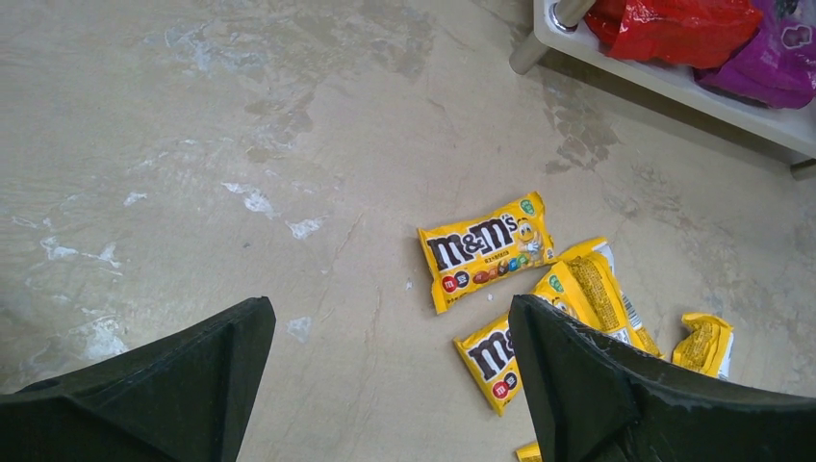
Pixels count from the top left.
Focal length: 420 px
<question>Which side of the flipped packet at pixel [480, 249] needs a block so the purple pouch at pixel [766, 74] can't slide sideways into it, left or right, from the camera's view?</question>
<answer>right</answer>
<question>Which direction, right or left, do you sweep the flipped packet at pixel [480, 249] to get it farther from the gripper, as the camera sees it?</question>
<answer>right</answer>
<question>Seen from the wrist camera, should the robot steer its gripper right or left to approach the purple pouch at pixel [766, 74]?</question>
<answer>right</answer>
